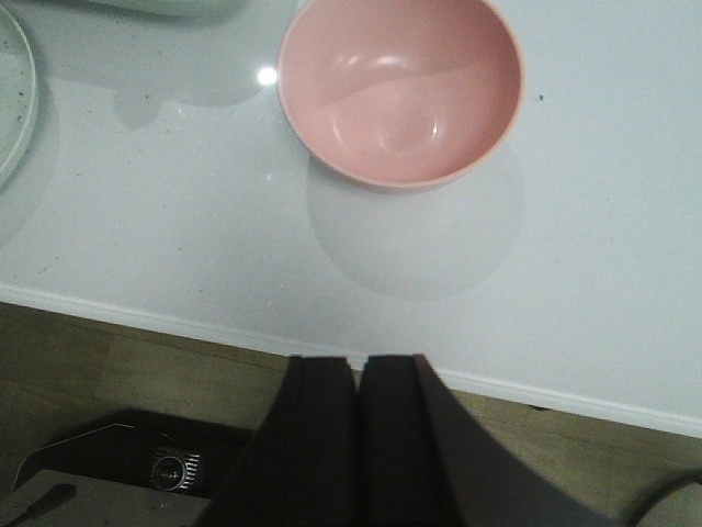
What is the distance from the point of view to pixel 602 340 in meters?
0.31

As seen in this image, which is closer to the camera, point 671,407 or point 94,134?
point 671,407

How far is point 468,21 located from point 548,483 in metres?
0.29

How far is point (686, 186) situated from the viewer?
1.094 feet

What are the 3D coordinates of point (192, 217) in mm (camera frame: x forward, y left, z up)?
(326, 99, 21)

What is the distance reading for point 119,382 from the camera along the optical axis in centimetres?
107.3

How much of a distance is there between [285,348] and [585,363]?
16.9cm

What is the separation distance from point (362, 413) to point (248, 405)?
1.03 meters

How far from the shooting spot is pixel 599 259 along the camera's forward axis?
320 millimetres

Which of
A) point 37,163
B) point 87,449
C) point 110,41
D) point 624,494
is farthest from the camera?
point 624,494

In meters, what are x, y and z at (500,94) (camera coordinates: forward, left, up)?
(0.301, -0.081, 0.088)

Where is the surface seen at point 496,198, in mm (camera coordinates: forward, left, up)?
(330, -87, 33)

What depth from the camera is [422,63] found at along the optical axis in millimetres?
337

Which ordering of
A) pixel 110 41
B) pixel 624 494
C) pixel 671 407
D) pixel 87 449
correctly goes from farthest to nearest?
pixel 624 494 → pixel 87 449 → pixel 110 41 → pixel 671 407

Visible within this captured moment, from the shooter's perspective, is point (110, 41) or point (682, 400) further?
point (110, 41)

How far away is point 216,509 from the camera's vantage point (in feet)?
0.23

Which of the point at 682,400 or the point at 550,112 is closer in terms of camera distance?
the point at 682,400

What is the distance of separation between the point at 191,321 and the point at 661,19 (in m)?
0.36

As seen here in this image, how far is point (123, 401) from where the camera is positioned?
1065 mm

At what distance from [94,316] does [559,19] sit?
13.85 inches

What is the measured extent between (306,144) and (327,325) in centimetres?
10.4

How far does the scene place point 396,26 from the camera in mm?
325

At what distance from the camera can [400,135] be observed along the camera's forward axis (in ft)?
1.08
